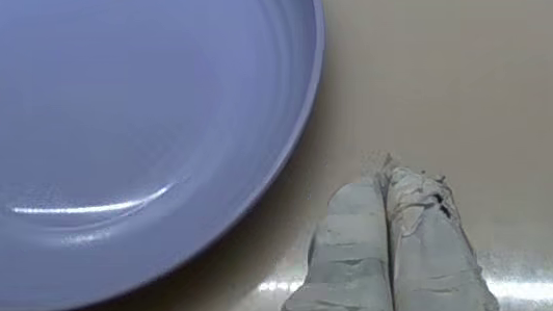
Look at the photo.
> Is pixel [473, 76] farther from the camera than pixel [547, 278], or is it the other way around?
Pixel [473, 76]
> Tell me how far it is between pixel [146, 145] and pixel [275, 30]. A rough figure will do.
0.07 metres
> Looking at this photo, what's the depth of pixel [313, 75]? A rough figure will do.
0.24 metres
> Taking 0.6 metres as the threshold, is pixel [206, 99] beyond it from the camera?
No
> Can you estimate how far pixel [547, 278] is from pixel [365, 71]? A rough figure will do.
0.11 metres
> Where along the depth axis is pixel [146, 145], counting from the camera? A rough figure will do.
0.27 metres
